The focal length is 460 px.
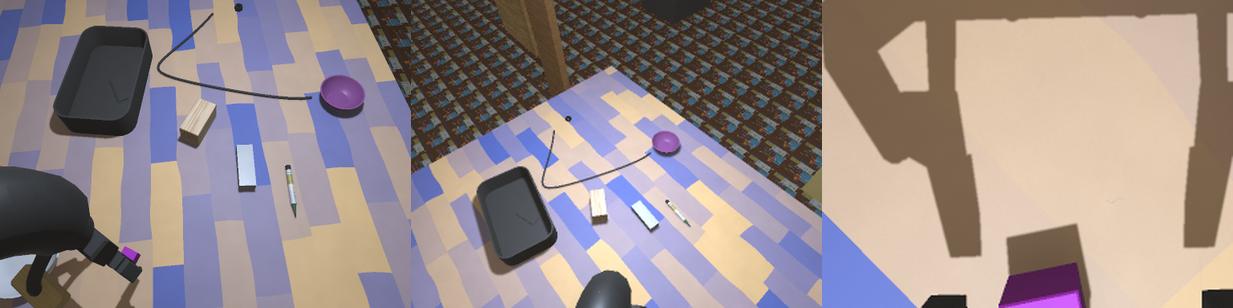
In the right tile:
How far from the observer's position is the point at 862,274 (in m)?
0.17

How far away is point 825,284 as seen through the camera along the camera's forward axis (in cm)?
17.4

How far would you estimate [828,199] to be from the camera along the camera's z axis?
170mm

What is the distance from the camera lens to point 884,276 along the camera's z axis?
0.17 m

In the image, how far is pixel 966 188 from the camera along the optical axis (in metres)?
0.17

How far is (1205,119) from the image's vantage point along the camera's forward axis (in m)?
0.15

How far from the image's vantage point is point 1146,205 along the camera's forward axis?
160mm

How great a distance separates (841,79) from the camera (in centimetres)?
16.4
